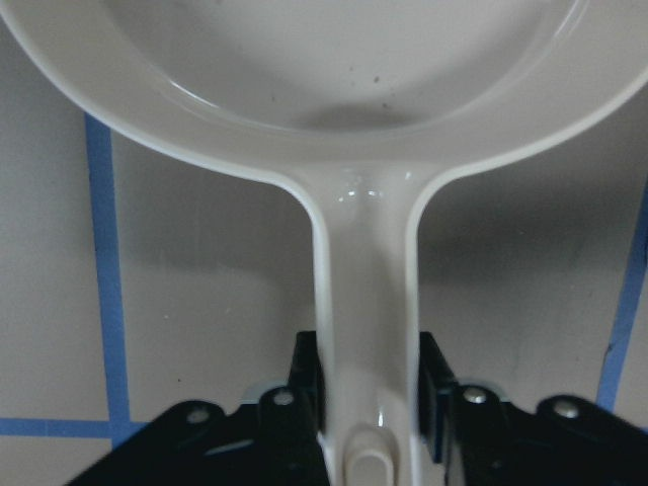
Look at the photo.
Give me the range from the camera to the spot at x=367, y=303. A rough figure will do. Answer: I'd say 0.14 metres.
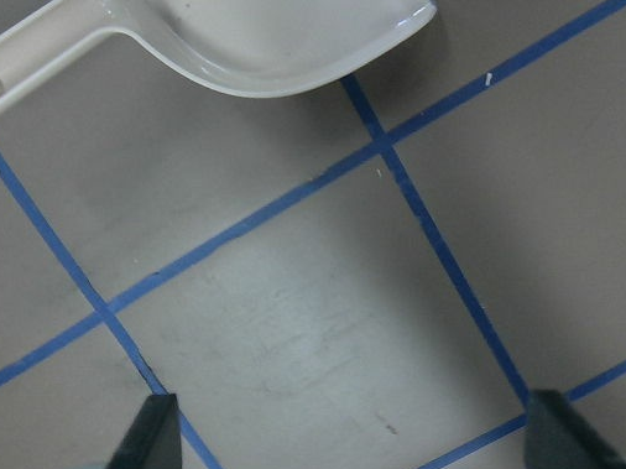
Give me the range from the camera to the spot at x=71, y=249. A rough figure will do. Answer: I'd say 0.42 metres.
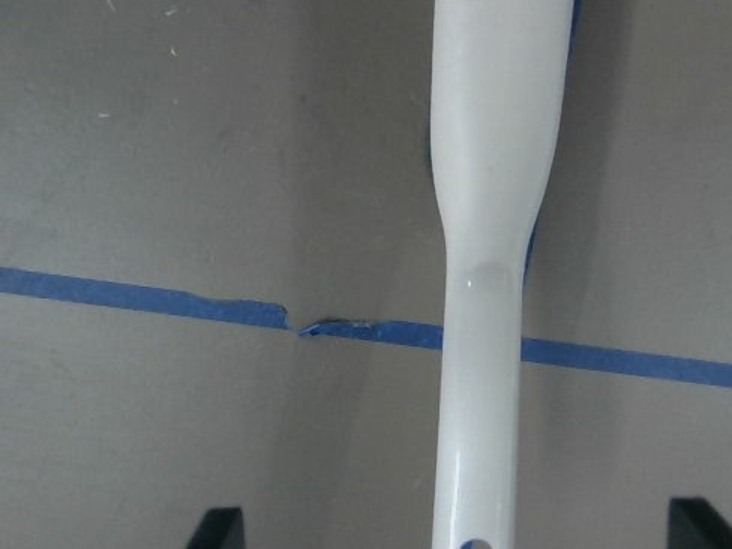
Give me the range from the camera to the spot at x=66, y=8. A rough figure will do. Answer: I'd say 0.24 metres.
